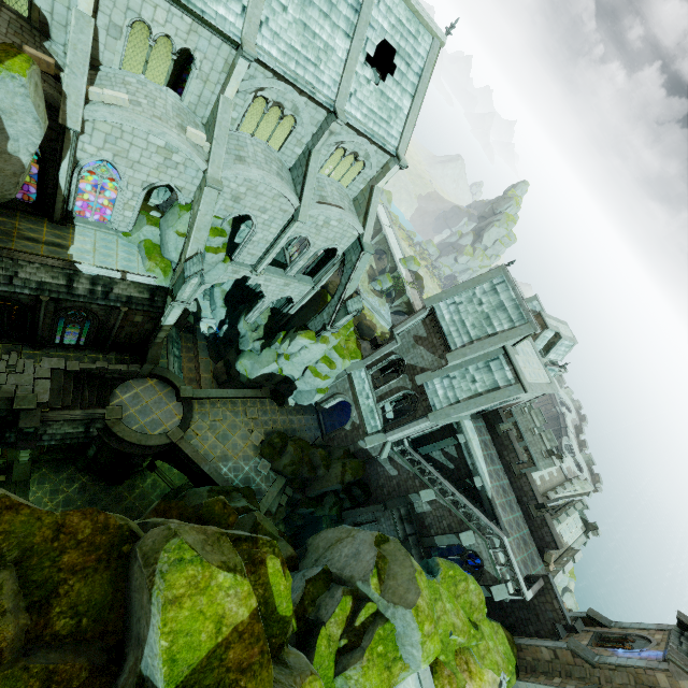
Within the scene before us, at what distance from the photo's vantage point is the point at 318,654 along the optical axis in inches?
493

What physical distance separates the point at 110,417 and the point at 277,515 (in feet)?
49.1

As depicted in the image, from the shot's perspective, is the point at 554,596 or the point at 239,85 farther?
the point at 554,596

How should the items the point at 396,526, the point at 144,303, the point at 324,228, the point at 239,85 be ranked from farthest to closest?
1. the point at 396,526
2. the point at 324,228
3. the point at 144,303
4. the point at 239,85

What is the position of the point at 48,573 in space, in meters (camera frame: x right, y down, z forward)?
(-6.90, 5.36, 8.04)

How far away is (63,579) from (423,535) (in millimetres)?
24362

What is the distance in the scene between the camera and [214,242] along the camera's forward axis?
2188cm

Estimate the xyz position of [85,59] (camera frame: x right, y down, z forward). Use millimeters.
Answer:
(-10651, -11714, 14172)

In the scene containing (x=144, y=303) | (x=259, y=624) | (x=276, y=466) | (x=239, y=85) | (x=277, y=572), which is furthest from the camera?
(x=276, y=466)

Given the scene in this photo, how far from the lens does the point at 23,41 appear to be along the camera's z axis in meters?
13.7

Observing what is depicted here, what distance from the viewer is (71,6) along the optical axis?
14.2 meters

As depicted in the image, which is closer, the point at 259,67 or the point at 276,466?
the point at 259,67

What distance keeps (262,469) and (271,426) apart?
4.00m

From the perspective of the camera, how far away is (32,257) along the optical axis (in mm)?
17250

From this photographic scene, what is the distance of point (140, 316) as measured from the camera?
2189 cm

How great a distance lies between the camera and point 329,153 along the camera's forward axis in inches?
914

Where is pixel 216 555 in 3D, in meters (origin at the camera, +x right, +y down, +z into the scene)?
(-3.28, 5.44, 8.86)

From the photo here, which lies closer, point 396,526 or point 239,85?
point 239,85

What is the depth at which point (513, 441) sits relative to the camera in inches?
1119

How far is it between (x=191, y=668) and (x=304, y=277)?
2565 centimetres

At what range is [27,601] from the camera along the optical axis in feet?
25.3

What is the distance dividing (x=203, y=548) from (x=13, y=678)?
380 centimetres

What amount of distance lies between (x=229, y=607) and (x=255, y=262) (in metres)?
22.3
